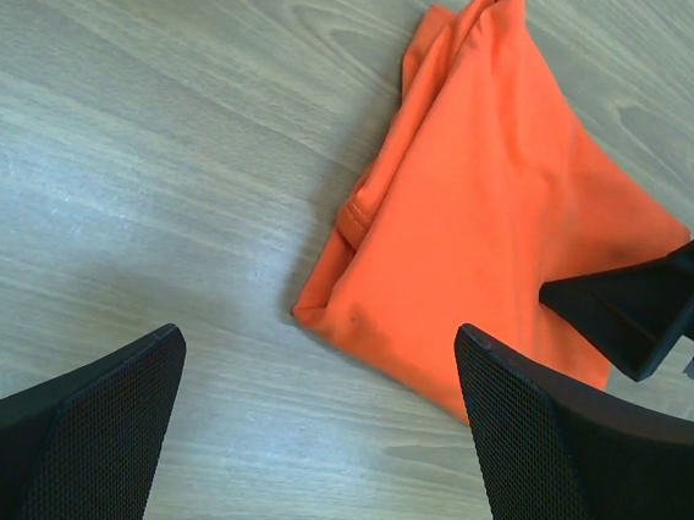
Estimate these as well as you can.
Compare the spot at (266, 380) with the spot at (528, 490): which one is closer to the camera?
The spot at (528, 490).
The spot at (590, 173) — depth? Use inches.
12.6 inches.
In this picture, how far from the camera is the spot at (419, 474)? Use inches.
11.3 inches.
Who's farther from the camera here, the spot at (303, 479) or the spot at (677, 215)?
The spot at (677, 215).
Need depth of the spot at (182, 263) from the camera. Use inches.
8.8 inches.
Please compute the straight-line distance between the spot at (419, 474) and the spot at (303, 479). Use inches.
3.0 inches.
